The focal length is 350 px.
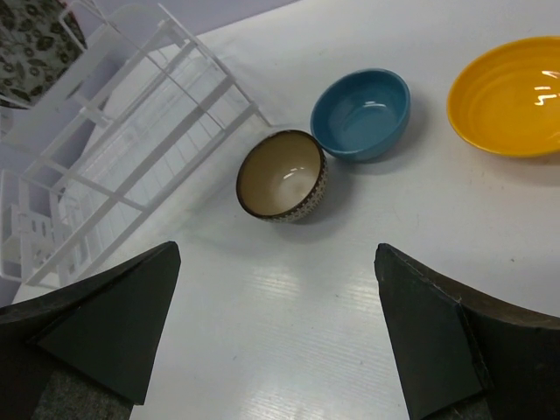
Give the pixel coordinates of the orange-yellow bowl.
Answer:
[513,96]

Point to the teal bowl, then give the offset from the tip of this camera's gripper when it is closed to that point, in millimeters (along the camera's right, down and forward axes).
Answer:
[360, 112], offset (98, -139, 283)

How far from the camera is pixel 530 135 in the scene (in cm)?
31.8

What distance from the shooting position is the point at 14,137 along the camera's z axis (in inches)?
13.09

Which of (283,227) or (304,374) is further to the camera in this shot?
(283,227)

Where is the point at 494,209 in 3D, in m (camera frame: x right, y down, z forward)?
(0.196, 0.001, 0.322)

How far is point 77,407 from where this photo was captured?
0.08 meters

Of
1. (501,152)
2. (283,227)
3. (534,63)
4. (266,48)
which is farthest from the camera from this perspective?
(266,48)

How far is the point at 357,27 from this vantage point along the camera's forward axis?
512 millimetres

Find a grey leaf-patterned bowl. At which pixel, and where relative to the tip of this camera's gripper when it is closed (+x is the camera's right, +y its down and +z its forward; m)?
(30, 45), offset (-0.229, -0.167, 0.161)

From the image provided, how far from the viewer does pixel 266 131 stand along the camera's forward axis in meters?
0.51

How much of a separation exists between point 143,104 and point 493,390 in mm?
786

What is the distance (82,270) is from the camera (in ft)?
1.88

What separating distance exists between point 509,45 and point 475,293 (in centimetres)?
33.9

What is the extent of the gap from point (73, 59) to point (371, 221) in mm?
344

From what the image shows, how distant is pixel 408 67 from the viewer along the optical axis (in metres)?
0.44

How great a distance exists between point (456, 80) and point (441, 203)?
0.401 feet

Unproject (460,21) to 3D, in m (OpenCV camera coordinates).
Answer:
(0.219, -0.235, 0.428)

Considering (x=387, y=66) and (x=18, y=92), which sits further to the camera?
(x=387, y=66)

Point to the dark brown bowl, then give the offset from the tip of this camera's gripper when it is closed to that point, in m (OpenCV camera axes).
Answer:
(283, 175), offset (0.000, -0.060, 0.290)

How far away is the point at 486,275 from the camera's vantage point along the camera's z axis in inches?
11.98
